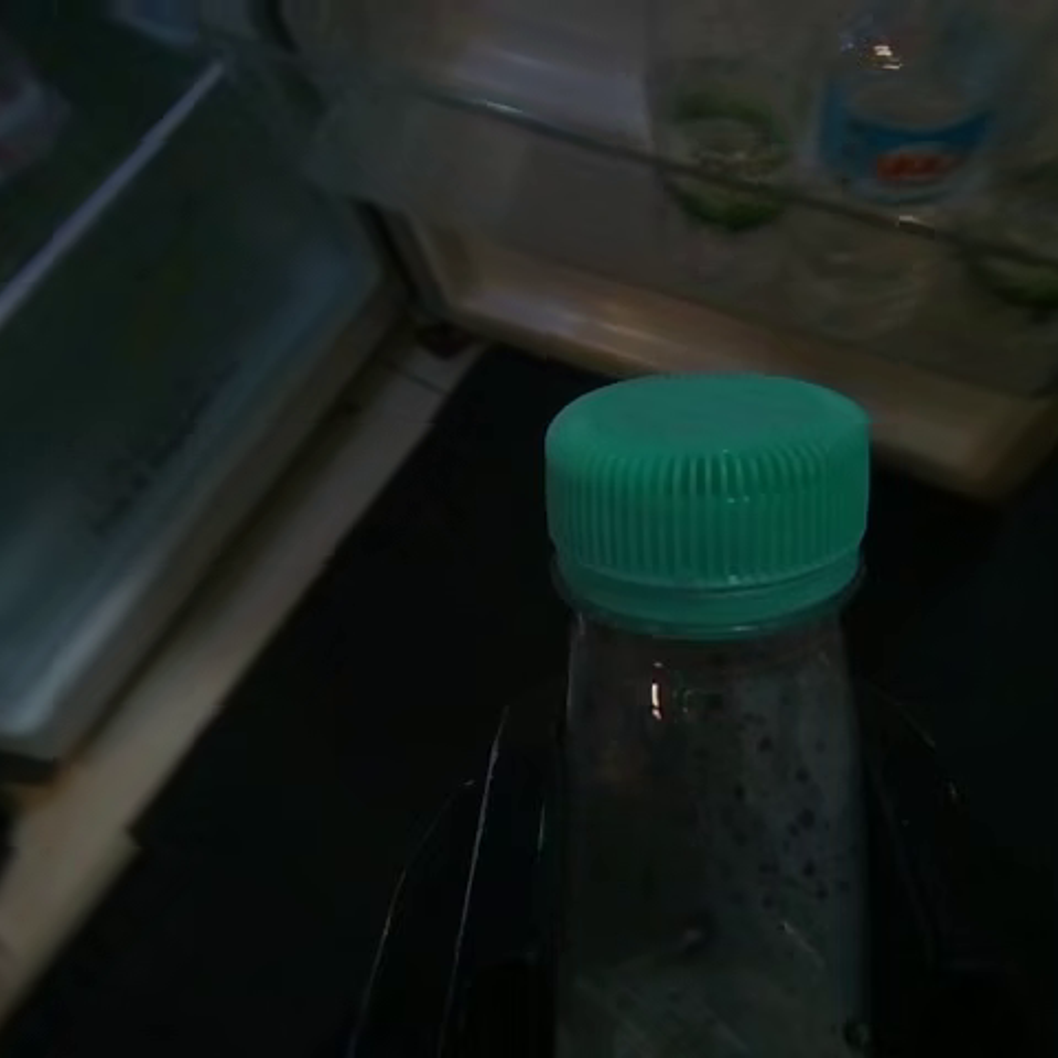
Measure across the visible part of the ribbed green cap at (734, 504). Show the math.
Physical size ≈ 2.8 cm
Opposite edges: (547, 504), (867, 504)
Size in the image = 867 − 547 = 320 px
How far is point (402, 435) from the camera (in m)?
0.782
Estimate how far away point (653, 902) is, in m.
0.082
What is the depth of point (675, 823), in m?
0.080
